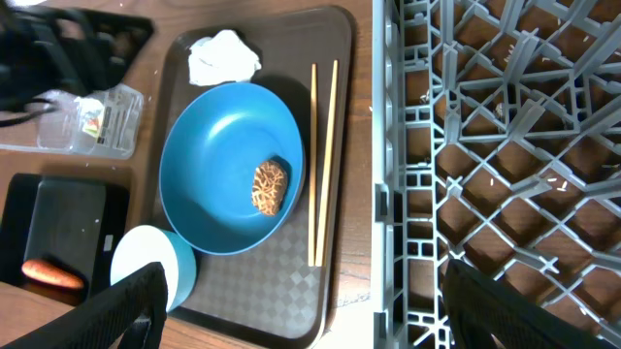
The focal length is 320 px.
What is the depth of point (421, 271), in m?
0.308
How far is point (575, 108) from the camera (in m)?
0.266
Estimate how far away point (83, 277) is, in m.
0.506
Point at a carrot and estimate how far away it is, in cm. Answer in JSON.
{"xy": [40, 270], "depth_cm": 51.9}
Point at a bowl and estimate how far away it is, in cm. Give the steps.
Position in the image: (234, 131)
Opposite edges: (231, 83), (231, 253)
Apparent span = 253 - 83 = 170 px
Real span ≈ 21.1 cm
Distance = focal length · real span / apparent span = 320 · 21.1 / 170 = 39.7 cm
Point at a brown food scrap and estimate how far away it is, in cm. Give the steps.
Position in the image: (270, 174)
Opposite edges: (264, 214), (274, 161)
Apparent span = √((274 - 264)² + (214 - 161)²) = 54 px
Real span ≈ 6.2 cm
Distance = focal length · real span / apparent span = 320 · 6.2 / 54 = 36.7 cm
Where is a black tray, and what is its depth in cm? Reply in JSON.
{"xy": [257, 301], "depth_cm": 37.7}
